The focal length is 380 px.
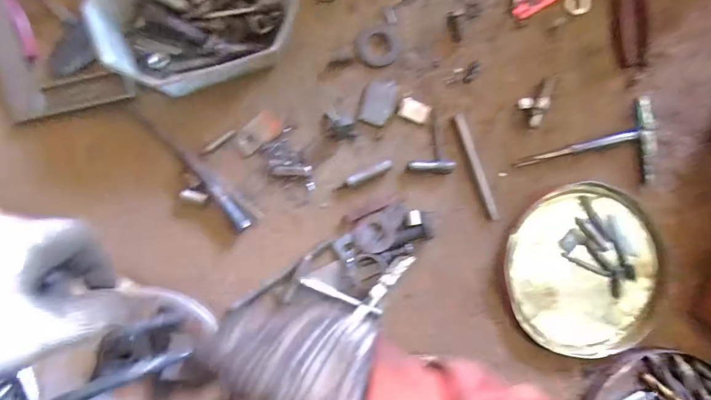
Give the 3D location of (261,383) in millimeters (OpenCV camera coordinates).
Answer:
(-53, 104, 215)

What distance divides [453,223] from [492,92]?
152mm

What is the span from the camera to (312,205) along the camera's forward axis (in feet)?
1.352

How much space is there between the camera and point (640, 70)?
421mm

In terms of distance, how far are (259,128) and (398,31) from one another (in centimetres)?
18.5

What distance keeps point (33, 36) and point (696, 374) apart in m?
0.787

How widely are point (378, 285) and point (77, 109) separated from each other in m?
0.358

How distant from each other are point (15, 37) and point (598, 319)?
26.90 inches

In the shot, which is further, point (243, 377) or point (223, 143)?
point (223, 143)

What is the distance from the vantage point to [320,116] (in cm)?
41.7

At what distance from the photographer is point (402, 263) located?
0.410 meters

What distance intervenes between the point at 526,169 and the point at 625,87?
143 millimetres

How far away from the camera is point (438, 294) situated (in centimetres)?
42.5

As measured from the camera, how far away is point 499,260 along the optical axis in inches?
16.50

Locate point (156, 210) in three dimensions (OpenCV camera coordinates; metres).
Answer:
(-0.210, 0.011, 0.401)

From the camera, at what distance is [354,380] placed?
0.232m

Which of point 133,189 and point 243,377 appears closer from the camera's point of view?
point 243,377

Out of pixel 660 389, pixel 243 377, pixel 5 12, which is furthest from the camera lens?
pixel 660 389

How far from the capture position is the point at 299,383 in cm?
22.2

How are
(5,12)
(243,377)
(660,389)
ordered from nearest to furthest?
1. (243,377)
2. (5,12)
3. (660,389)

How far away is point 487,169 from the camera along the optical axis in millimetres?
425

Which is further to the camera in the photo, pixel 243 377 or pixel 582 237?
pixel 582 237

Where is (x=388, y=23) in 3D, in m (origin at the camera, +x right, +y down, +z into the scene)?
(0.036, -0.194, 0.417)
